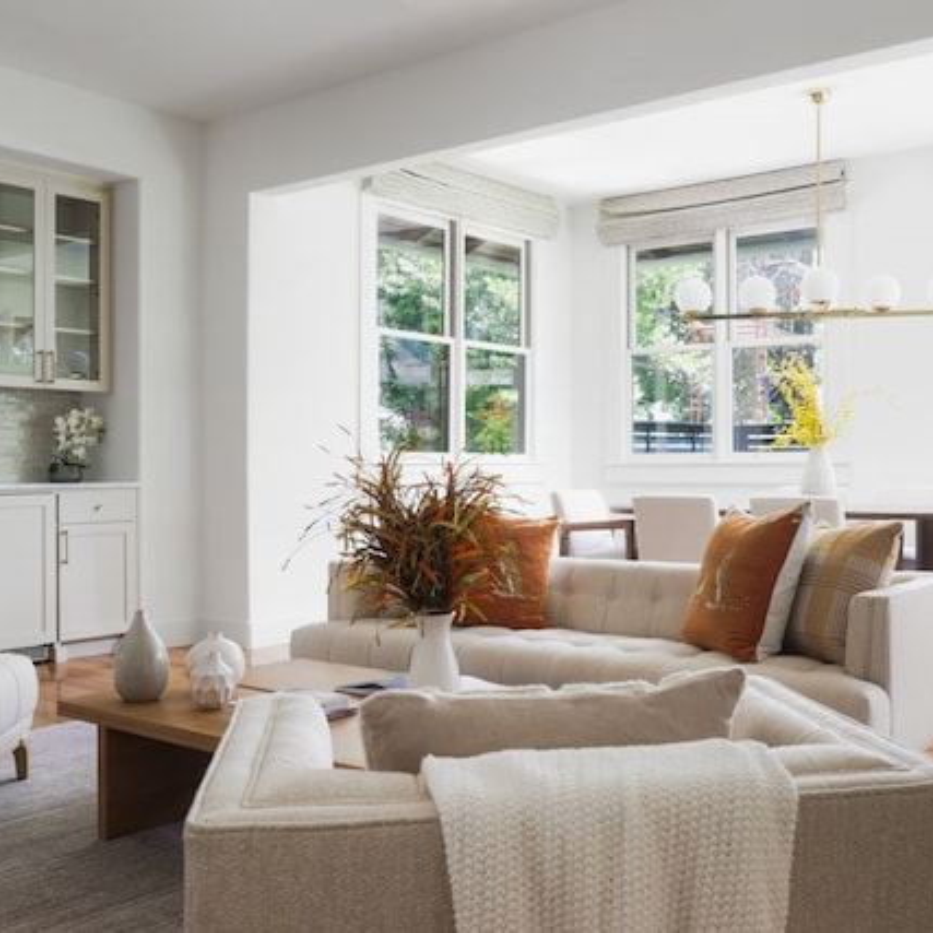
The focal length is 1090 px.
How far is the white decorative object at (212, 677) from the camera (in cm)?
258.4
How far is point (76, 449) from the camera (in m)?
5.527
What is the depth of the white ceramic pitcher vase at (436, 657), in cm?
244.1
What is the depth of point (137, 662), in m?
2.663
